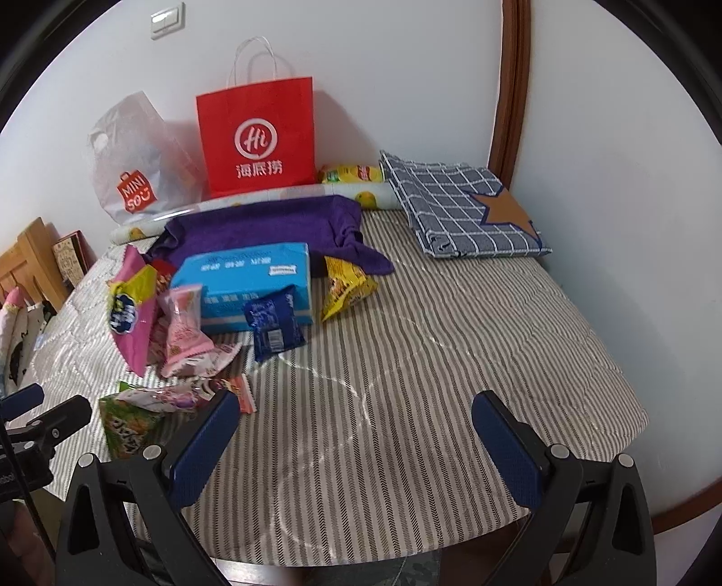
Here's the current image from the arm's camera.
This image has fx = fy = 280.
From this vantage point, how far off is the yellow packet at (x=345, y=282) in mm? Reply in plain English.
Answer:
274 mm, roughly.
Compute the depth of the dark blue packet at (x=273, y=325) in camera coordinates. In mm, please. Reply in plain English.
Answer:
It's about 242 mm away.
Estimate depth: point (x=521, y=236). In mm, please. Reply in plain English.
Answer:
Somewhere near 414 mm.
Compute the norm of the vector from the red paper bag at (x=257, y=135) to the light blue tissue pack at (x=253, y=280). In mm, please. Reply in plain English.
Answer:
approx 363 mm
For this image, determine the depth of the purple cloth at (x=271, y=226). In mm, please. Reply in plain English.
Answer:
Looks like 458 mm.
closer to camera: the light blue tissue pack at (x=253, y=280) or the folded checked cloth at (x=456, y=212)? Reply in plain English.
Answer:
The nearer one is the light blue tissue pack.
Depth to the red paper bag at (x=257, y=135), please. In mm, please. Reply in plain English.
Answer:
Its depth is about 425 mm.
Identify whichever of point (x=556, y=211) and point (x=151, y=362) lies farther from the camera. Reply in plain English.
Answer:
Point (x=556, y=211) is the more distant one.
